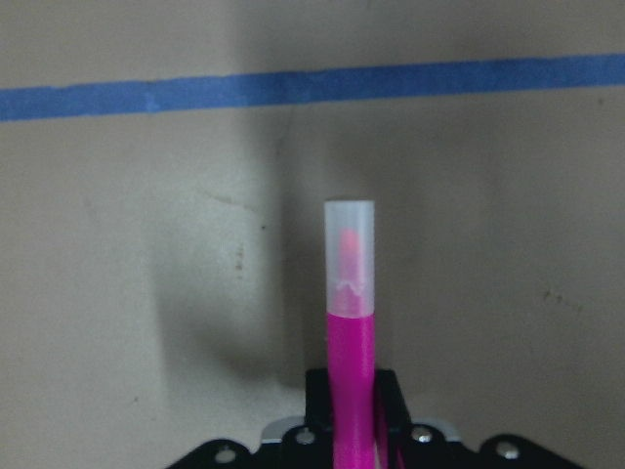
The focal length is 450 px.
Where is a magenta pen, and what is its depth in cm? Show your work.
Location: (348, 217)
Edges: (328, 334), (373, 334)
Size in pixels = 373 - 328 = 45 px
Actual size: about 1.4 cm
Depth = focal length * actual size / size in pixels = 450 * 1.4 / 45 = 14.0 cm
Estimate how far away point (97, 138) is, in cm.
14.5
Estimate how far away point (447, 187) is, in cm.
15.1
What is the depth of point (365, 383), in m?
0.141
